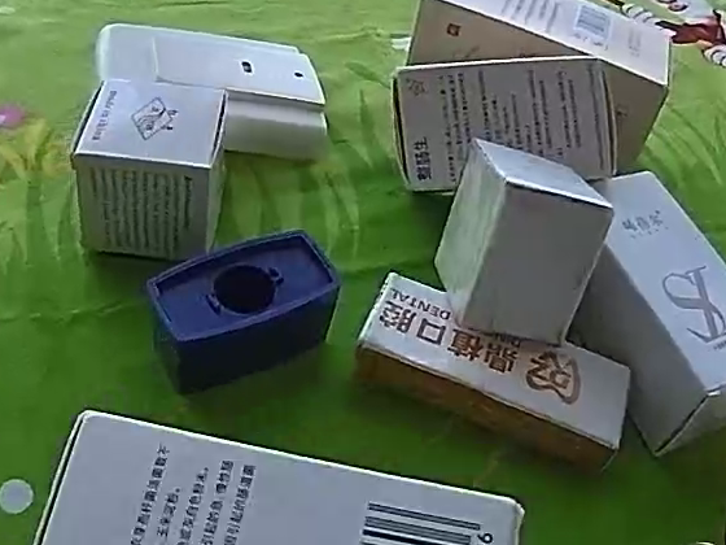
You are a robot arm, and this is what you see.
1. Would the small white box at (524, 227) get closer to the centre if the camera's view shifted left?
no
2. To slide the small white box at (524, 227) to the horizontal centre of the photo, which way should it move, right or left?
left
